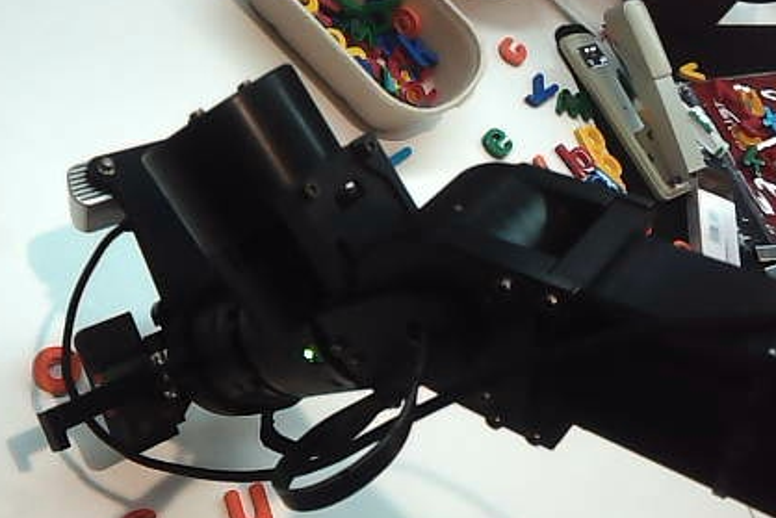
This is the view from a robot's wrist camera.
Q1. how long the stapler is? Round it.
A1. It comes to about 14cm.

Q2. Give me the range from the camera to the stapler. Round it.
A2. I'd estimate 69cm.

